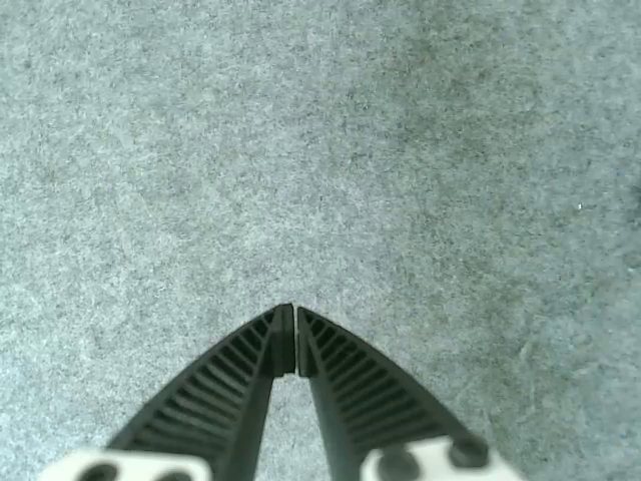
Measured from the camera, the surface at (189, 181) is 25.7 cm away.
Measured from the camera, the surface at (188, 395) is 9.5 cm away.
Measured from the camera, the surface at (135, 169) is 25.9 cm away.
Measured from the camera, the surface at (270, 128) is 25.3 cm away.
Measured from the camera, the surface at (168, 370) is 26.6 cm away.
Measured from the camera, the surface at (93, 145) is 26.0 cm away.
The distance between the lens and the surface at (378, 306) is 25.4 cm.
